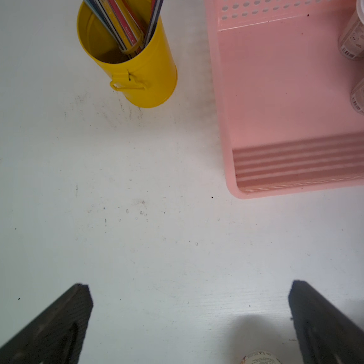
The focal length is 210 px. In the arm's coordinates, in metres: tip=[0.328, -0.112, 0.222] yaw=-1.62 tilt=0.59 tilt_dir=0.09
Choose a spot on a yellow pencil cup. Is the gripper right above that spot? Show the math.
Yellow pencil cup: pixel (153, 74)
Where the gripper would land: (204, 228)
Offset right in the image ≈ -0.058 m
Offset up in the image ≈ 0.178 m
Image right, in the arm's axes = (cos(yaw), sin(yaw)) = (cos(-1.62), sin(-1.62)) = (-0.049, -0.999)
Image up, in the arm's axes = (-sin(yaw), cos(yaw)) = (0.999, -0.049)
Move = offset right × image right + offset up × image up = -0.058 × (-0.049, -0.999) + 0.178 × (0.999, -0.049) = (0.181, 0.049) m
Target = tip + move = (0.328, -0.112) + (0.181, 0.049) = (0.509, -0.063) m
Distance to move = √(0.181² + 0.049²) = 0.188 m
Lined up (within 0.02 m)? 0.188 ≥ 0.02, so no
